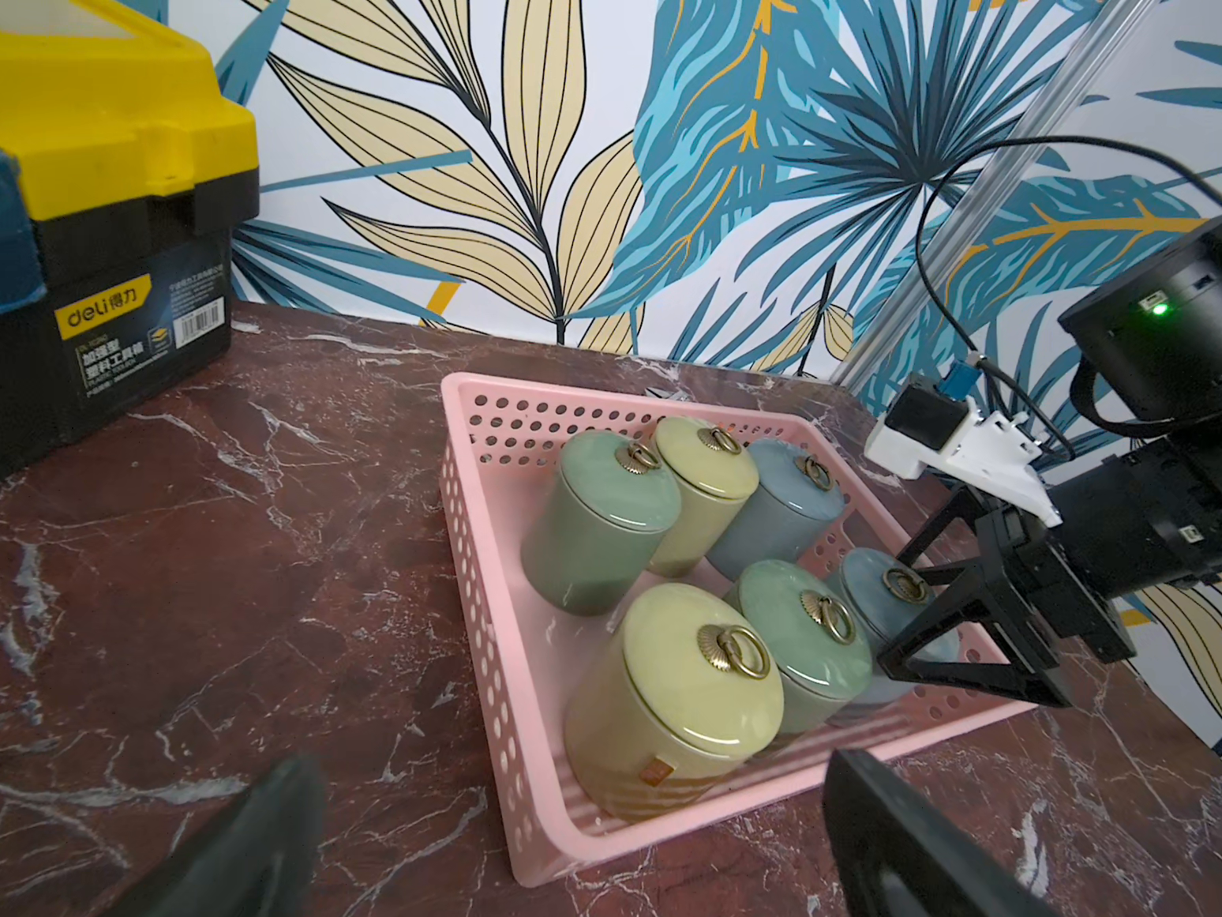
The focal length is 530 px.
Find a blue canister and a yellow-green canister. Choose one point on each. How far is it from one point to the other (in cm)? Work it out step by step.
Blue canister: pixel (796, 505), depth ≈ 37.2 cm
Yellow-green canister: pixel (676, 708), depth ≈ 21.9 cm
Offset in the image plane ≈ 13.4 cm
Depth offset = 37.2 - 21.9 = 15.3 cm
Straight-line distance = √(offset in the image plane² + depth offset²) = √(13.4² + 15.3²) = 20.3 cm
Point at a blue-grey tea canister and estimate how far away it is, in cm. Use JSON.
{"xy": [875, 584], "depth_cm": 32.7}
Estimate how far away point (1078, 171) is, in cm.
64.6
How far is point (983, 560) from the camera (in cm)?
26.8
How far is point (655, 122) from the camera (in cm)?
51.4
